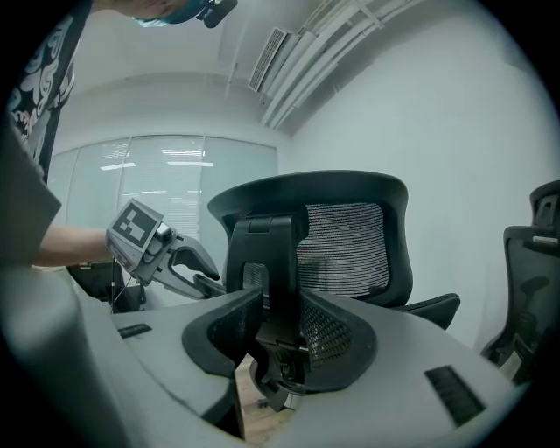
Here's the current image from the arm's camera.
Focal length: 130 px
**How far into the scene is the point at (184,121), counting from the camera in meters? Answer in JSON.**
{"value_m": 1.29}

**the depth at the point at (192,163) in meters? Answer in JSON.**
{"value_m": 1.38}

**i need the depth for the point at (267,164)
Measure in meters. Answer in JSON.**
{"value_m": 1.83}

